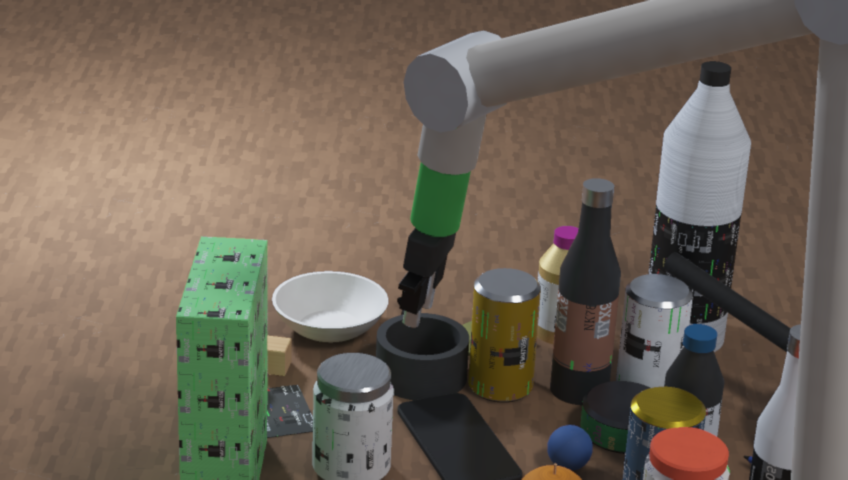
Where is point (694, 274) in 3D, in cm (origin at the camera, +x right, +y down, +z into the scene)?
(27.3, 3.5, 182.3)

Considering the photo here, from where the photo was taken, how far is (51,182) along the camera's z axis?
2.215 meters

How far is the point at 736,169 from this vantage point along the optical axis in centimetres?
181.7

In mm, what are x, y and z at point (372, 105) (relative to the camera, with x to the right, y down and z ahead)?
(-70, -184, 2469)

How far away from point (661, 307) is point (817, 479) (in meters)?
0.491

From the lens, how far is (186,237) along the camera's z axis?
2.101 m

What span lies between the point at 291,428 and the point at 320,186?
0.544m

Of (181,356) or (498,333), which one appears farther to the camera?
(498,333)

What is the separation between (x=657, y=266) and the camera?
6.184 ft

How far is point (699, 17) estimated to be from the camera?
1.208 m

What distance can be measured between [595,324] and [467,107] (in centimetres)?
48.1

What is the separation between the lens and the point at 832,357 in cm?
123.7

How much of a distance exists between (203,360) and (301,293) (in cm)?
43.2

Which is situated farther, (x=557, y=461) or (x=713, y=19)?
(x=557, y=461)

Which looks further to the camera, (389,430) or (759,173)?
(759,173)

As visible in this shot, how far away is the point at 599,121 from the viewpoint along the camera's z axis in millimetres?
2453

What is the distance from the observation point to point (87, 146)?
2.313 metres
